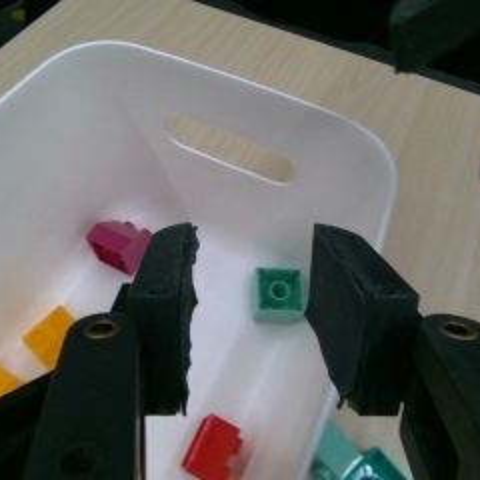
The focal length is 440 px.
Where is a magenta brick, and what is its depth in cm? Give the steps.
Position in the image: (117, 241)
Opposite edges: (107, 263), (125, 222)
Size in pixels = √((125 - 107)² + (263 - 222)²) = 45 px
Actual size ≈ 3.1 cm
Depth = focal length × actual size / size in pixels = 440 × 3.1 / 45 = 30.3 cm
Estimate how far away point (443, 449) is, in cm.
6.3
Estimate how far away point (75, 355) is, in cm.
6.3
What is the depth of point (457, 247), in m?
0.338
